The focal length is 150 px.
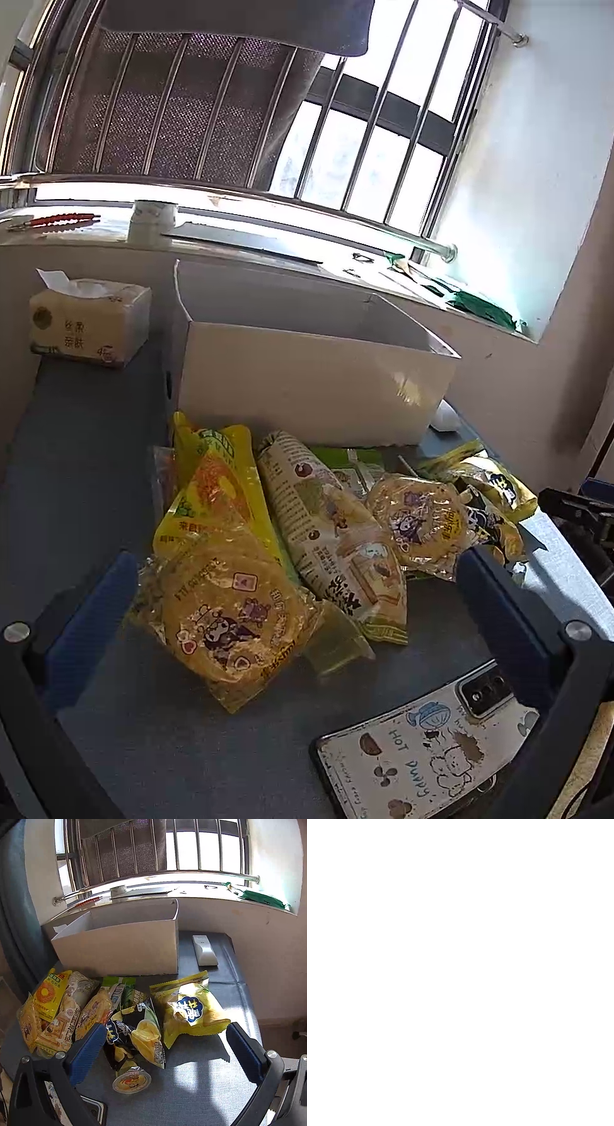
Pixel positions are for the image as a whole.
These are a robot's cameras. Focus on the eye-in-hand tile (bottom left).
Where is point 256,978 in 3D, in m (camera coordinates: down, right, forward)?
(0.016, 0.447, 0.521)

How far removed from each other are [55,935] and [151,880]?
68.3 cm

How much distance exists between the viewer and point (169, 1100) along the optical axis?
0.414 feet

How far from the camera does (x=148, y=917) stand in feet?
1.402

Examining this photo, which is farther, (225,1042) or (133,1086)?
(225,1042)

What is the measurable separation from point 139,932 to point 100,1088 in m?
0.259

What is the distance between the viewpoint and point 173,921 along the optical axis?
0.765 ft

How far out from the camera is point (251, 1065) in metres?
0.056

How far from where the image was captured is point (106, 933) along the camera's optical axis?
10.17 inches

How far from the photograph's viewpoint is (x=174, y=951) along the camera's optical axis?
0.270 m

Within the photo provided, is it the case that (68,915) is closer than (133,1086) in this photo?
No

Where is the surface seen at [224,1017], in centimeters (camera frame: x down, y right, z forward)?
(6.1, 9.7, 17.4)

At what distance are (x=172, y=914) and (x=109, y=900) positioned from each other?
1.108 feet

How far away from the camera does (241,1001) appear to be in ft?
0.739

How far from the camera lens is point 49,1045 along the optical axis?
0.525 feet

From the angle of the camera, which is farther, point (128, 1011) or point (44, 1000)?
point (44, 1000)

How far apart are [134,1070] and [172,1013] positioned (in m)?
0.088

